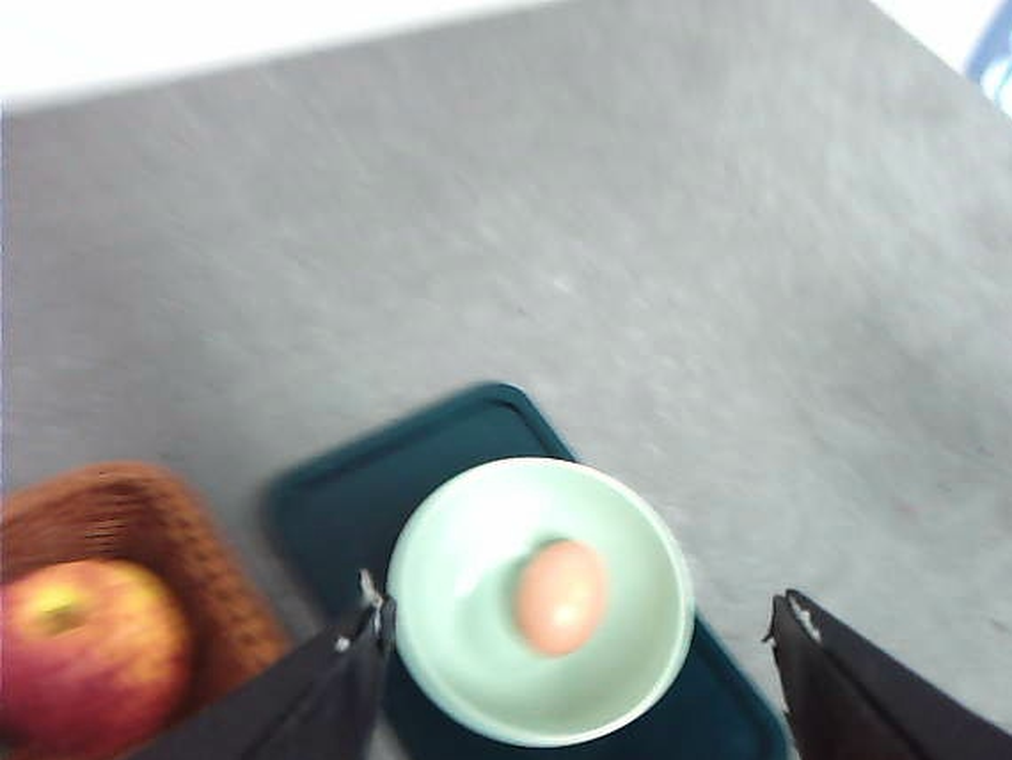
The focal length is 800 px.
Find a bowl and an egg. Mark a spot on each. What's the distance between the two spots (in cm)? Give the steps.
Bowl: at (464, 613), depth ~ 41.0 cm
Egg: at (563, 595), depth ~ 40.3 cm
Difference across the image ~ 5.2 cm
Depth difference = 41.0 - 40.3 = 0.7 cm
Total distance = sqrt(difference across the image**2 + depth difference**2) = sqrt(5.2**2 + 0.7**2) = 5.2 cm
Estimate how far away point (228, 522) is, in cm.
41.4
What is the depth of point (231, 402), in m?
0.45
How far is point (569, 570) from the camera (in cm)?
41.1
